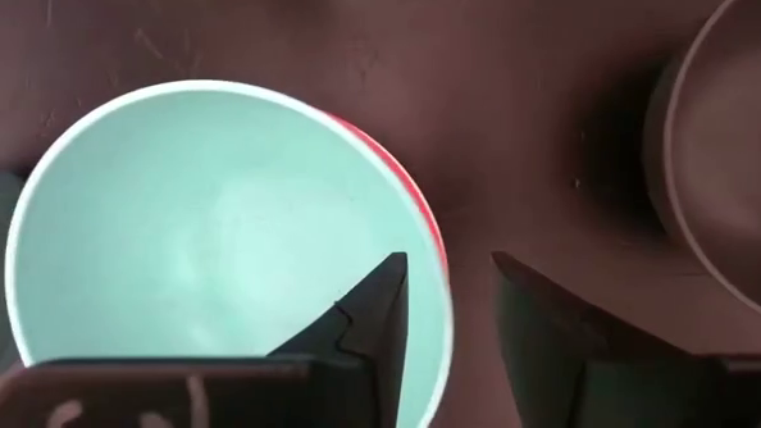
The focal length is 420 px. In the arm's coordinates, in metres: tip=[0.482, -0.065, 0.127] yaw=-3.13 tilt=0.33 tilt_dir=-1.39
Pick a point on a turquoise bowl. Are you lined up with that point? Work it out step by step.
Turquoise bowl: pixel (213, 208)
Where the gripper would land: (444, 230)
Gap right in the image ≈ -0.112 m
Gap up in the image ≈ 0.014 m
Image right, in the arm's axes = (cos(yaw), sin(yaw)) = (cos(-3.13), sin(-3.13)) = (-1.000, -0.012)
Image up, in the arm's axes = (-sin(yaw), cos(yaw)) = (0.012, -1.000)
Move = gap right × image right + gap up × image up = -0.112 × (-1.000, -0.012) + 0.014 × (0.012, -1.000) = (0.112, -0.013) m
Goal = tip + move = (0.482, -0.065) + (0.112, -0.013) = (0.594, -0.078) m
Length of the move = √(0.112² + (-0.013)²) = 0.113 m
Lined up (within 0.02 m)? 0.113 ≥ 0.02, so no
